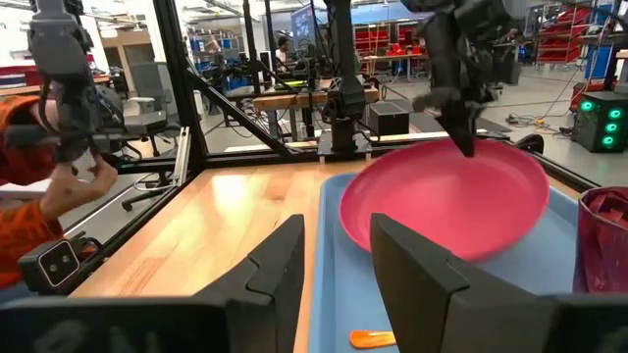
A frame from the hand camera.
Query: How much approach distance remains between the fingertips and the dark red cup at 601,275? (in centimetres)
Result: 10.7
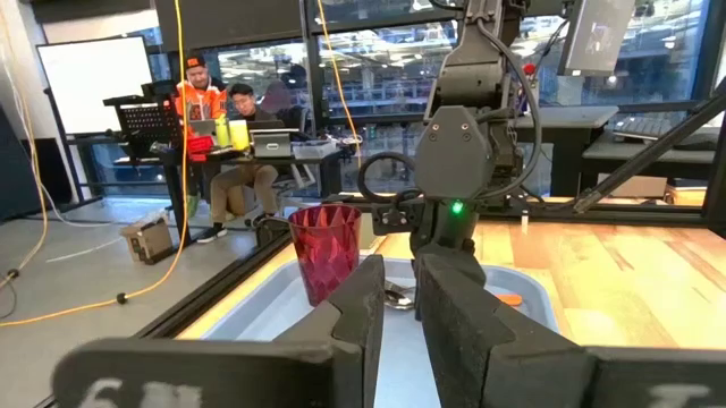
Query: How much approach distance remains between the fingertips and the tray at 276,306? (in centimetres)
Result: 29.3
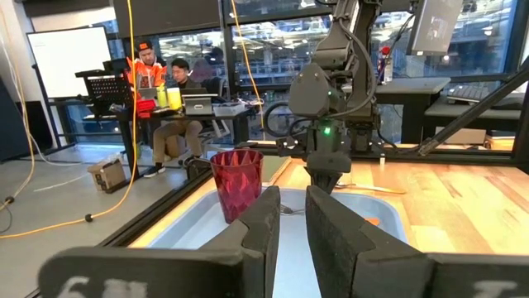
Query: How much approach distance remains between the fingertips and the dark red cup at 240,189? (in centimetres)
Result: 29.6
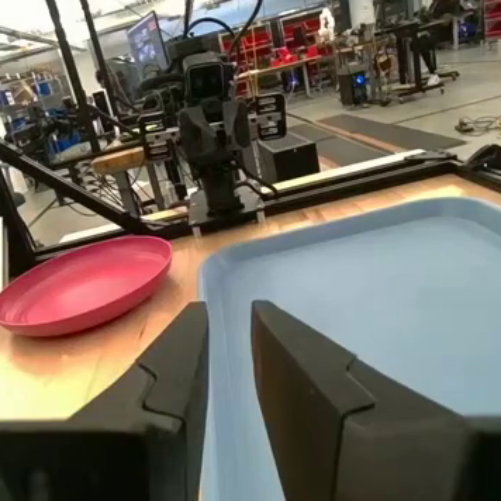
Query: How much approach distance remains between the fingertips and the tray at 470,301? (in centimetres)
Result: 25.9
